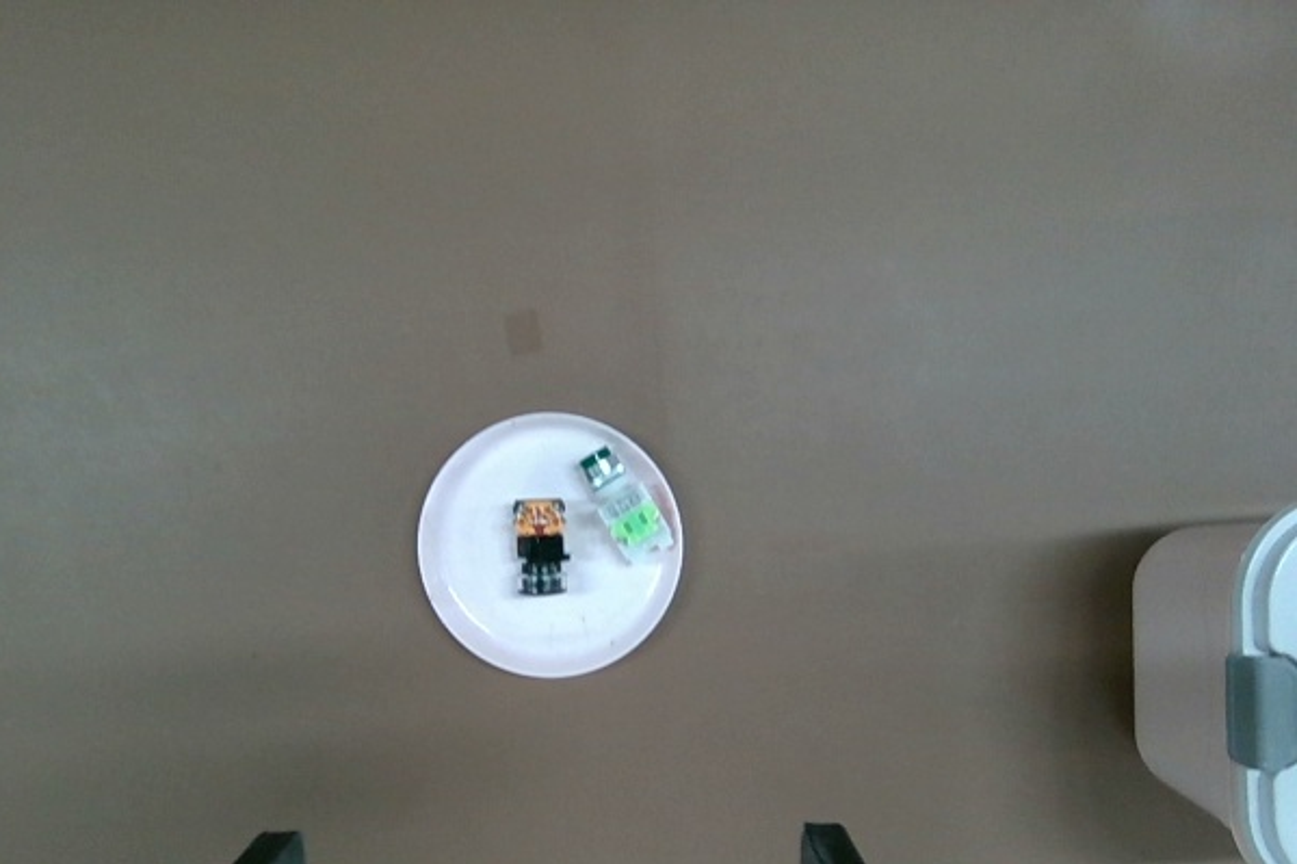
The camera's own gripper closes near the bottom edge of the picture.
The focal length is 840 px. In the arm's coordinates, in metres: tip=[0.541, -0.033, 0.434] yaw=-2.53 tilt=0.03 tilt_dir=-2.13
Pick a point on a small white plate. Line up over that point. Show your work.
Small white plate: pixel (572, 633)
Going straight down, the gripper lands at: (579, 569)
Error right in the image ≈ -0.006 m
Error up in the image ≈ -0.047 m
Image right, in the arm's axes = (cos(yaw), sin(yaw)) = (cos(-2.53), sin(-2.53)) = (-0.819, -0.574)
Image up, in the arm's axes = (-sin(yaw), cos(yaw)) = (0.574, -0.819)
Move = error right × image right + error up × image up = -0.006 × (-0.819, -0.574) + (-0.047) × (0.574, -0.819) = (-0.022, 0.042) m
New position = tip + move = (0.541, -0.033) + (-0.022, 0.042) = (0.519, 0.009) m
Distance to move = √((-0.022)² + 0.042²) = 0.047 m
Lined up before moving (within 0.02 m)? 0.047 ≥ 0.02, so no
